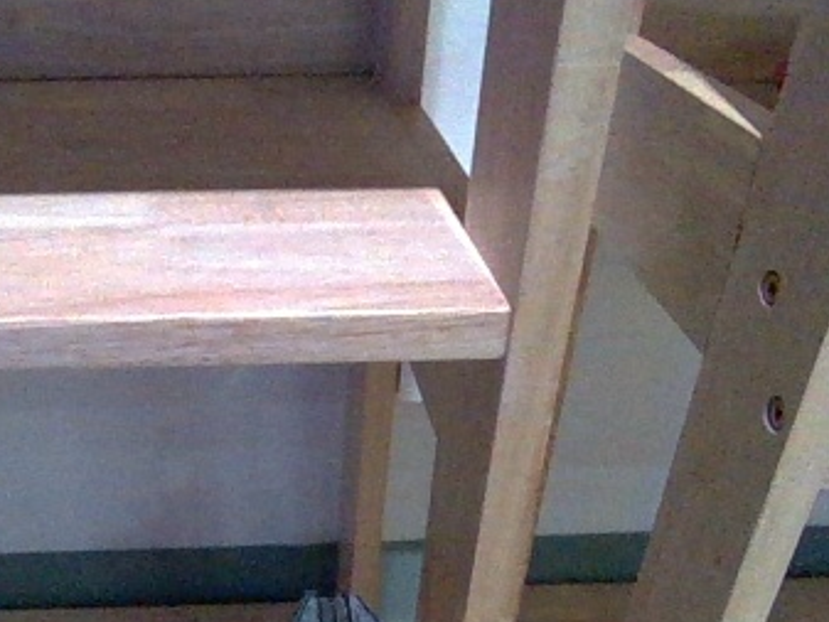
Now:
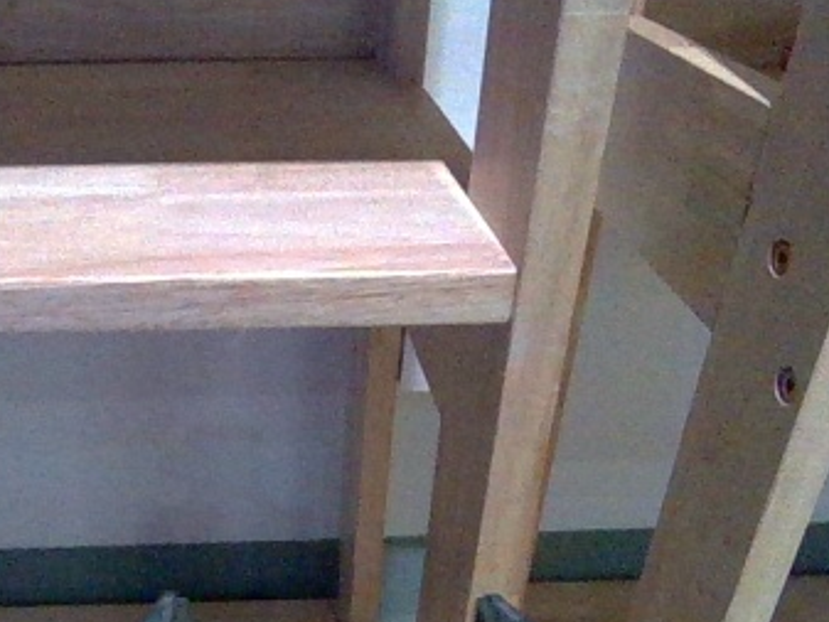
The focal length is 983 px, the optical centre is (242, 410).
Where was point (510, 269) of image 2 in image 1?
[504, 307]
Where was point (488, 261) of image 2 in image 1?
[482, 299]
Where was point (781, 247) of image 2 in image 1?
[771, 277]
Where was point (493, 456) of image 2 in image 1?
[487, 484]
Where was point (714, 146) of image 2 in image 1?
[707, 173]
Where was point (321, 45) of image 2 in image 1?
[319, 61]
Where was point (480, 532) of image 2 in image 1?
[475, 557]
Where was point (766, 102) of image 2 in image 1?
[757, 133]
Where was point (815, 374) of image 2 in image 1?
[802, 405]
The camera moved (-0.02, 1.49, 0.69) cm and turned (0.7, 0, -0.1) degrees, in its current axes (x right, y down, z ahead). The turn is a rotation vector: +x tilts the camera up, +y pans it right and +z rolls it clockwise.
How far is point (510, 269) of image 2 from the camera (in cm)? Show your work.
In image 1: (504, 307)
Lens distortion: small
Corrected for the turn = (504, 307) rotated by (-0.7, 0, 0.1) degrees = (504, 320)
Parallax in y = 320 − 269 = 51 px
Pixels from centre = 320 − 410 = -90 px
Depth = (focal length × move down − pixels from centre × move ahead) / parallax = (983 × 1.49 − (-90) × 0.69) / 51 = (1464.67 − (-62.1)) / 51 = 1526.77 / 51 = 29.9 cm
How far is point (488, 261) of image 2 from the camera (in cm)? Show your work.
In image 1: (482, 299)
Lens distortion: small
Corrected for the turn = (482, 299) rotated by (-0.7, 0, 0.1) degrees = (482, 312)
Parallax in y = 312 − 261 = 51 px
Pixels from centre = 312 − 410 = -98 px
Depth = (focal length × move down − pixels from centre × move ahead) / parallax = (983 × 1.49 − (-98) × 0.69) / 51 = (1464.67 − (-67.62)) / 51 = 1532.29 / 51 = 30.0 cm
